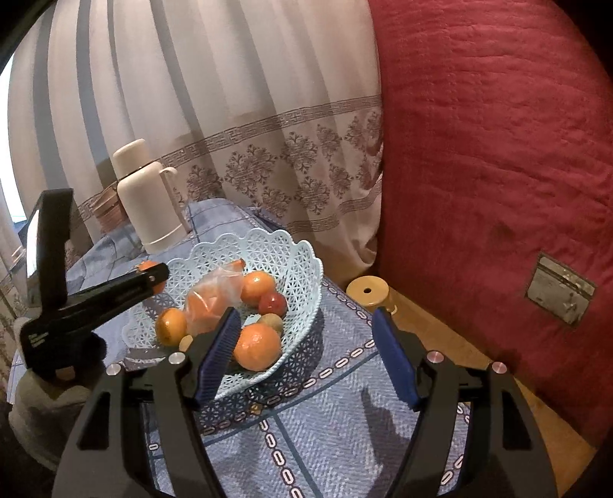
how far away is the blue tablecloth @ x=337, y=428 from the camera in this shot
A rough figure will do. around 12 cm
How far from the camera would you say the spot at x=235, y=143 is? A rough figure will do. around 60 cm
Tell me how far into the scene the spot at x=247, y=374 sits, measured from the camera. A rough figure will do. around 18 cm
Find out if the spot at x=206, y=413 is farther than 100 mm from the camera yes
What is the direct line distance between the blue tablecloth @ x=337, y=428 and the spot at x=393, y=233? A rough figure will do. around 100 cm
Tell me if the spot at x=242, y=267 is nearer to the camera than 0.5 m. yes
